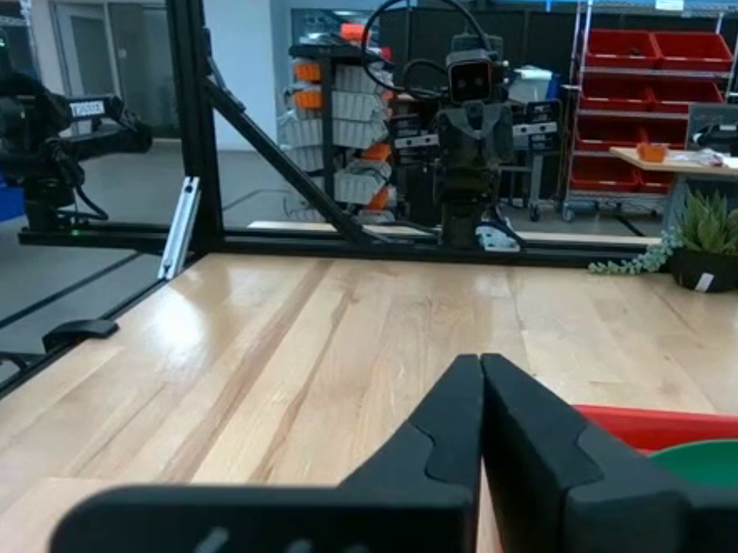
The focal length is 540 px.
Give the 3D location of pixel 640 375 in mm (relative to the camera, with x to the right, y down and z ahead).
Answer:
(242, 88, 454)

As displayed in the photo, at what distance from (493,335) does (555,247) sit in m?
0.283

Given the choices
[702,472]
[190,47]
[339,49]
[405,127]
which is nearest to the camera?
[702,472]

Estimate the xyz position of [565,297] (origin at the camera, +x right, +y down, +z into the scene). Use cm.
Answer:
(23.9, 2.5, 63.0)

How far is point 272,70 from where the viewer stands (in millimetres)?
4697

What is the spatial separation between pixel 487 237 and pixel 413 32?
8.718 ft

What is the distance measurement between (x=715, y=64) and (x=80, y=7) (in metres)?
4.887

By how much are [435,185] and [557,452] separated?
0.673 metres

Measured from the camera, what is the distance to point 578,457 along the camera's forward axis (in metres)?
0.061

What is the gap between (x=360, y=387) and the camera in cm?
45.0

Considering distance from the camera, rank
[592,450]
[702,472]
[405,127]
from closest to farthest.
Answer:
1. [592,450]
2. [702,472]
3. [405,127]

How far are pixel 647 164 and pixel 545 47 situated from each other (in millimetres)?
1626

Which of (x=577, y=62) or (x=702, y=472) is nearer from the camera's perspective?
(x=702, y=472)

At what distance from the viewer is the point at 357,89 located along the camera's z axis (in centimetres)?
266.9

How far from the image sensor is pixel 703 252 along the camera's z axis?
0.610m

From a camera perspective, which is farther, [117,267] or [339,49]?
[339,49]

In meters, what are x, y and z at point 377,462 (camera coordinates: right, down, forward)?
(0.001, 0.022, 0.063)

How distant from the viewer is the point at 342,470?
1.155ft

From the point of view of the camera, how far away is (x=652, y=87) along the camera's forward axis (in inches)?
137.59

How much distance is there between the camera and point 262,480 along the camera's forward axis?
1.137 ft

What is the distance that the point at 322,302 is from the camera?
63.0 cm

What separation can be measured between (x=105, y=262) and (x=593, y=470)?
87.7 cm
